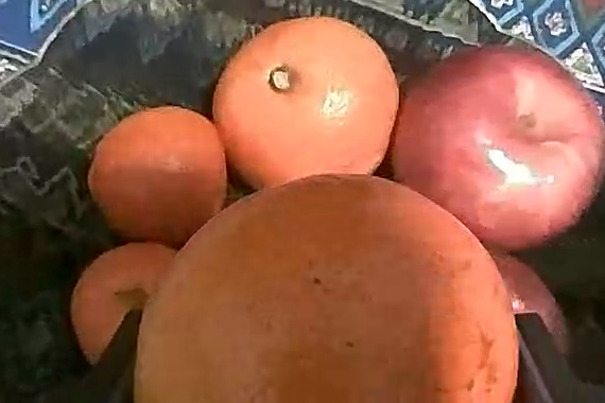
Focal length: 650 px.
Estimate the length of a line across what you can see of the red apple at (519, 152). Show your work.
Physical size ≈ 7.3 cm
Edges: (412, 76), (592, 203)
Size in pixels = √((592 - 412)² + (203 - 76)²) = 220 px
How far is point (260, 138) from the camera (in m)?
0.206
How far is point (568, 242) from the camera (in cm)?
23.4
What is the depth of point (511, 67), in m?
0.203
